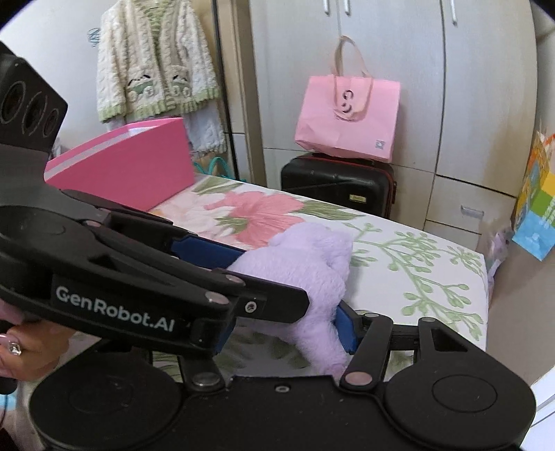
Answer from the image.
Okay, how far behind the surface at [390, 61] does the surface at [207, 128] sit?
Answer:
About 21.7 inches
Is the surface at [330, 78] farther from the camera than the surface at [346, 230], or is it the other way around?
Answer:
The surface at [330, 78]
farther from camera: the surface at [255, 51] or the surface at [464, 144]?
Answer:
The surface at [255, 51]
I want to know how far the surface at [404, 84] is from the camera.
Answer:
About 25.1 inches
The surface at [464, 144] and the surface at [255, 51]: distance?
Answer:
About 32.9 inches
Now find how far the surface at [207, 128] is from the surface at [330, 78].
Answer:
About 27.7 inches
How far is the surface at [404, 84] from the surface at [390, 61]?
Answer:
About 3.5 inches
